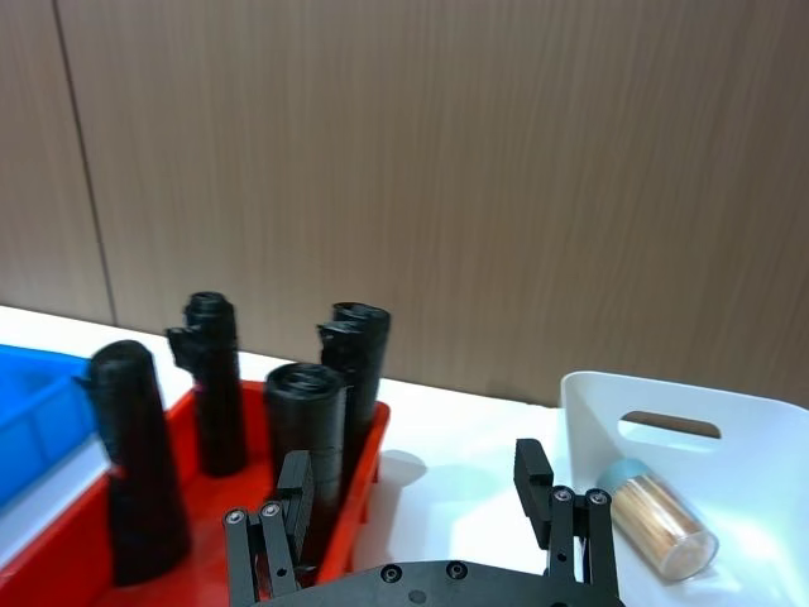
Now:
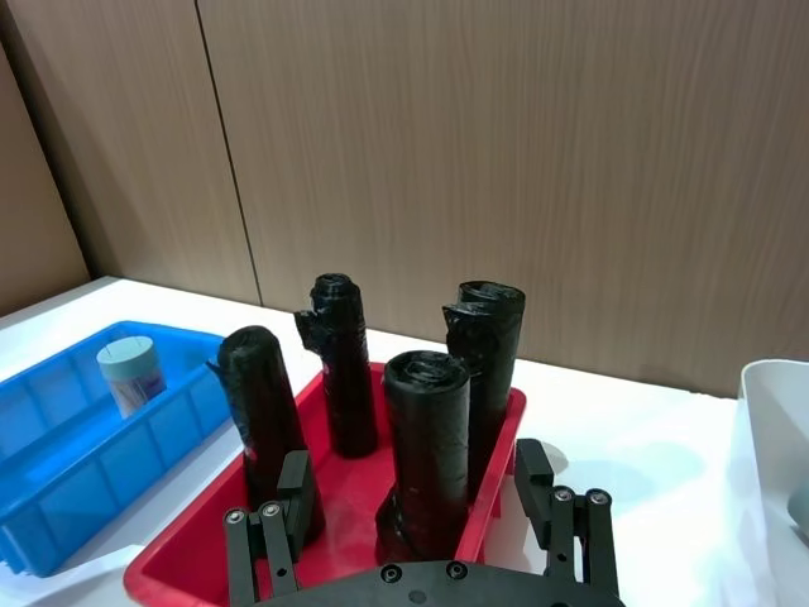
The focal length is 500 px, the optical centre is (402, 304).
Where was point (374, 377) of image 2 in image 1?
[246, 395]
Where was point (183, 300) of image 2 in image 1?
[18, 318]
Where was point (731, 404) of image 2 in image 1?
[555, 411]
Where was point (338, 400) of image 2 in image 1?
[209, 417]
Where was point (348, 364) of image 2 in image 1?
[221, 381]
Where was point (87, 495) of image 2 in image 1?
out of view
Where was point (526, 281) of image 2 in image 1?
[391, 304]
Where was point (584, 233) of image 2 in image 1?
[442, 264]
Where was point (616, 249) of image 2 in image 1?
[468, 279]
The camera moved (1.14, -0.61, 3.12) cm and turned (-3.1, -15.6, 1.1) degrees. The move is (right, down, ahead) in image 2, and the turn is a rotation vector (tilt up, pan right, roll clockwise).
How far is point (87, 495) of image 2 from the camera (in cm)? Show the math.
In image 1: out of view, so can't triangulate
Depth ≈ 36.8 cm
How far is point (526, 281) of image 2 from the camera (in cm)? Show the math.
In image 1: (391, 304)
Lens distortion: small
With the camera's turn undone = (391, 304) rotated by (3.1, 15.6, -1.1) degrees = (530, 275)
Disparity in y = 275 - 281 = -6 px, too small to triangulate
Depth ≈ 52.5 cm
